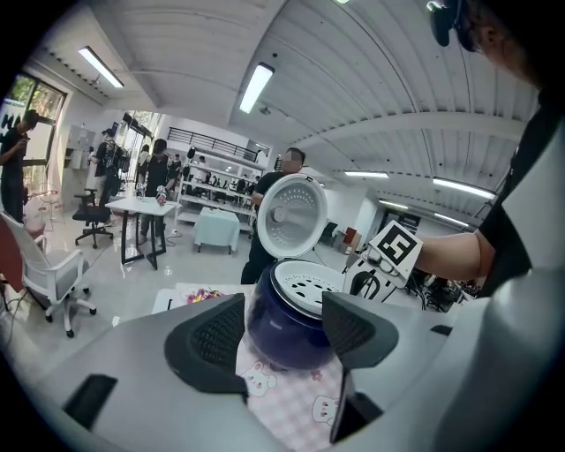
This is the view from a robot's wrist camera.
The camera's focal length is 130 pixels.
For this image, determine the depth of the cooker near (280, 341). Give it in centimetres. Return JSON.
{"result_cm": 22.0}

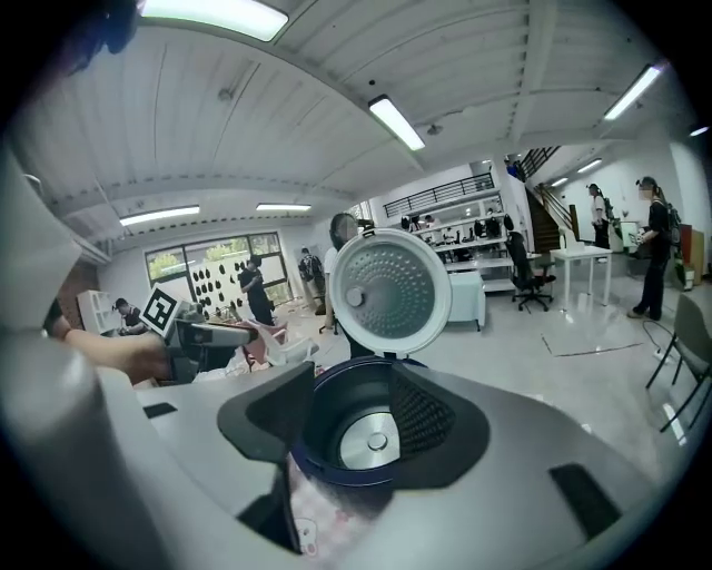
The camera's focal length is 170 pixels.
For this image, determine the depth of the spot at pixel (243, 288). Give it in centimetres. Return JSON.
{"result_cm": 262.3}

